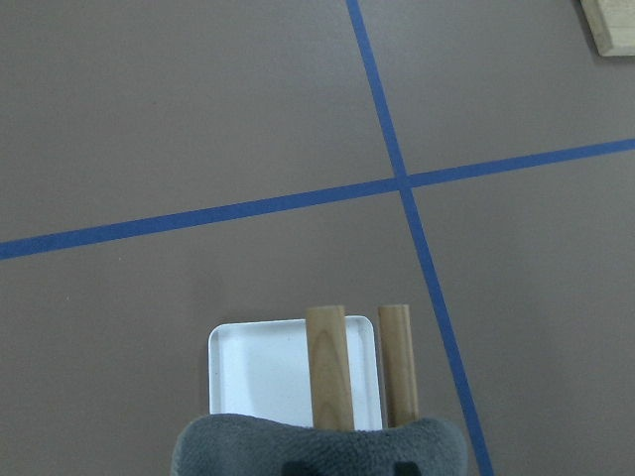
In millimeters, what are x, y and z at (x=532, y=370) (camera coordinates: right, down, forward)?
(158, 96, 340)

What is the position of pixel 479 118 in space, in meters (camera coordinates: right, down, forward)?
(0.131, -0.099, 0.375)

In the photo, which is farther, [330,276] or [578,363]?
[578,363]

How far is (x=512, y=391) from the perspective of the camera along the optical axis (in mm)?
332

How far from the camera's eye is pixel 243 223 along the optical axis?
30.4 centimetres

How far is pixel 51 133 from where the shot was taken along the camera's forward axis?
0.282m

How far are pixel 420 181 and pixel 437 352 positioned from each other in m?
0.125

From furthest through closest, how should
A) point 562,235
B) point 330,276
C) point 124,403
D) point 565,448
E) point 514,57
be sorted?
1. point 514,57
2. point 562,235
3. point 565,448
4. point 330,276
5. point 124,403

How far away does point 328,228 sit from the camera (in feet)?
1.049

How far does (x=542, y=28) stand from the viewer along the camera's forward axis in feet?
1.363

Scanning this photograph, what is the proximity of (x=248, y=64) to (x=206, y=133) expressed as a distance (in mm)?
62

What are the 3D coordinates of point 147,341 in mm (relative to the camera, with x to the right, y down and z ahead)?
(-101, 60, 274)

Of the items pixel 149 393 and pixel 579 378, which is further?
pixel 579 378

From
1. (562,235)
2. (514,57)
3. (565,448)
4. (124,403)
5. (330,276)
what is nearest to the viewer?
(124,403)

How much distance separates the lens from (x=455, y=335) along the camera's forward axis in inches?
12.97

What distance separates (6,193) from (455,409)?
31.6 cm

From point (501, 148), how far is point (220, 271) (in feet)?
0.804

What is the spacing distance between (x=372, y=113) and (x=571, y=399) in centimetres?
26.1

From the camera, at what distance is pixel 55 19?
298 mm

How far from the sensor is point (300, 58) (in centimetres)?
34.1

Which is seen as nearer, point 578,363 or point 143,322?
point 143,322

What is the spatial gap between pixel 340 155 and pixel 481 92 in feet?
0.463

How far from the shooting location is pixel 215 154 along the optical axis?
30.9cm
